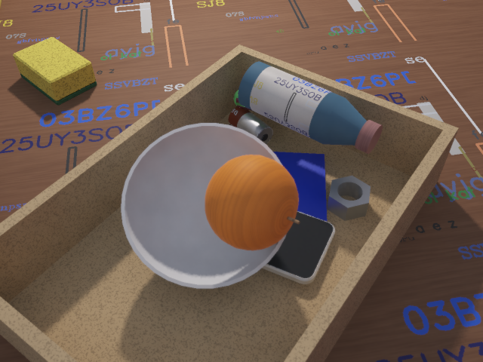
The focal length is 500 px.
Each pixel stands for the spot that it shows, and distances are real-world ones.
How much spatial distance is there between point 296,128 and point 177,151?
12.3cm

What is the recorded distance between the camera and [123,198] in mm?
421

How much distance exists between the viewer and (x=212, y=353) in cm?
40.2

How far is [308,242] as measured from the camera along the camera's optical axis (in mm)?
462

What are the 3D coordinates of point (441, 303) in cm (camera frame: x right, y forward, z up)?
(17.4, 43.3, -10.6)

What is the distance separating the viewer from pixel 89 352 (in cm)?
40.4

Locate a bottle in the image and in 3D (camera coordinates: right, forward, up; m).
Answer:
[306, 108], at (0.062, 0.482, 0.070)

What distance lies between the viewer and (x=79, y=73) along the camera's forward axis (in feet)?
2.07

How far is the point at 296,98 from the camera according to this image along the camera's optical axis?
1.598ft

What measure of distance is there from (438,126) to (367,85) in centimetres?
18.8

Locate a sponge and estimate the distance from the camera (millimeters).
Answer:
[55,70], 622 millimeters

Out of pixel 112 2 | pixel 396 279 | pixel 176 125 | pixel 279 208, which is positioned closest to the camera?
pixel 279 208

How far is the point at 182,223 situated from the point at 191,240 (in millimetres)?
18

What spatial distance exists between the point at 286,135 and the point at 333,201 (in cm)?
12.4

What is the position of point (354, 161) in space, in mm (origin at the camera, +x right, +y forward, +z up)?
(124, 551, 21)

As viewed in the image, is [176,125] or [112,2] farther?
[112,2]

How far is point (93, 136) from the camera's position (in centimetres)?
59.1

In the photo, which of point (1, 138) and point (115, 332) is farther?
point (1, 138)

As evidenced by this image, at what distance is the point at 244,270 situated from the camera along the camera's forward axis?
0.42m
